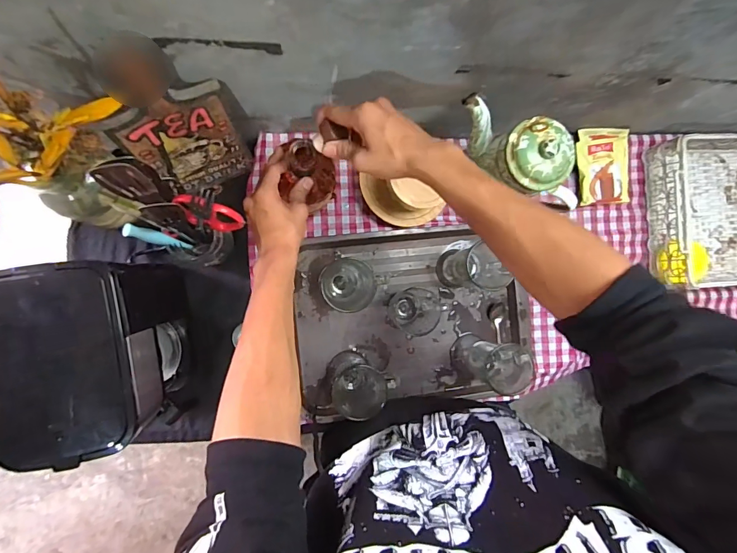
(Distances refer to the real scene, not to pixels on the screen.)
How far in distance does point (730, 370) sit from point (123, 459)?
1452 mm

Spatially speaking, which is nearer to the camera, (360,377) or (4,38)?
(4,38)

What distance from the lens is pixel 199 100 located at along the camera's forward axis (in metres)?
0.480

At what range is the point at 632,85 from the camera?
21.33 inches

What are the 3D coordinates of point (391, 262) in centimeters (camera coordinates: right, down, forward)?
(3.9, -2.5, 70.5)

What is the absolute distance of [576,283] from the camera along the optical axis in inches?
12.20

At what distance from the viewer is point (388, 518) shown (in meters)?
0.303

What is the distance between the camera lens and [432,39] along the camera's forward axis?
41.5cm

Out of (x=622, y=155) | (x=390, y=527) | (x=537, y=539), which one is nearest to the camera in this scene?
(x=537, y=539)

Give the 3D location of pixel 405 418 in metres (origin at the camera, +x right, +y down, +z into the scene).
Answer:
(0.058, 0.221, 0.636)

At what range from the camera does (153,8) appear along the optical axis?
352mm

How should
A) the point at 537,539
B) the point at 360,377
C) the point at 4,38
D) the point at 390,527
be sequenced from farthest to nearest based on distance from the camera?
the point at 360,377 > the point at 4,38 > the point at 390,527 > the point at 537,539

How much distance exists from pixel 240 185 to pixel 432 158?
1.302 feet

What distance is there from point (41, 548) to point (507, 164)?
156.6 centimetres

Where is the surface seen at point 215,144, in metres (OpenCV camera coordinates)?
(-0.211, -0.181, 0.563)

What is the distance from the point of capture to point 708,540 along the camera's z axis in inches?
8.26

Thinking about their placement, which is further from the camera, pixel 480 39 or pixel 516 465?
pixel 480 39

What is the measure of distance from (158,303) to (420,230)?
426 mm

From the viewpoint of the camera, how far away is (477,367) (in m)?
0.671

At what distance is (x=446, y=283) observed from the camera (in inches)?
28.27

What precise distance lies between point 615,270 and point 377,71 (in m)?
0.340

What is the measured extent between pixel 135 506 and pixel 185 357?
0.927m

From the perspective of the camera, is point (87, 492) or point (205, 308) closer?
point (205, 308)
